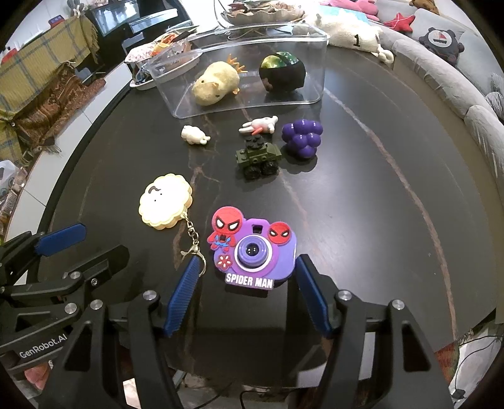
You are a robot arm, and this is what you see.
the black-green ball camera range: 19.0 centimetres
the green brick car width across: 3.9 centimetres
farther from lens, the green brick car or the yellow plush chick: the yellow plush chick
